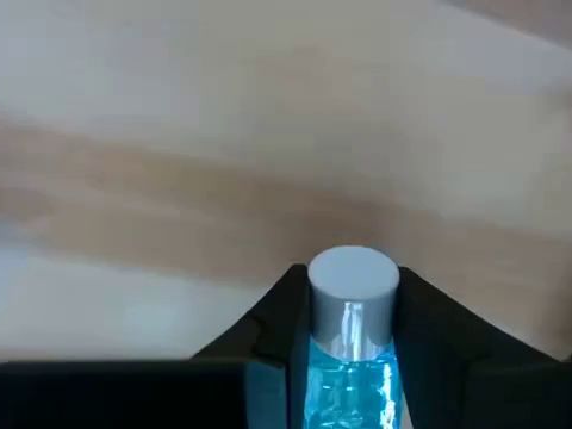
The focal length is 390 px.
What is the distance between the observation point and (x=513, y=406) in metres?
0.046

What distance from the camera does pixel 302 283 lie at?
9.2cm

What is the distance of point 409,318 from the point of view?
8.1 cm

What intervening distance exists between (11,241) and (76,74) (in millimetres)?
50

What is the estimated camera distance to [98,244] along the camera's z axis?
0.365 ft

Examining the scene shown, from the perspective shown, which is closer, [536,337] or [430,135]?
[430,135]

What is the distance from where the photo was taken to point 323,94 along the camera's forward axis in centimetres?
9.8

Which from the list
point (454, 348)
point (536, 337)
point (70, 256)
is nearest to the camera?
point (454, 348)

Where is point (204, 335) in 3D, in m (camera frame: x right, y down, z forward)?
(-0.026, 0.039, 0.126)

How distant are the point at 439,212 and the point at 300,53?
2.40 inches

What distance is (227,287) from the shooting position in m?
0.120

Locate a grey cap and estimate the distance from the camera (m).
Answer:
[352, 322], 0.087 m

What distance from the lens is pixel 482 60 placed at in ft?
0.317

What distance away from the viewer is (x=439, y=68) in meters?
0.097

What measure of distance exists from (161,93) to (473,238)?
0.326ft

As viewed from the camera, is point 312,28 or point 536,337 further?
point 536,337

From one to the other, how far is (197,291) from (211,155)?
0.141ft

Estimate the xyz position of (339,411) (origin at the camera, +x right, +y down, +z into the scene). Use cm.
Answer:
(1.4, 5.3, 10.2)
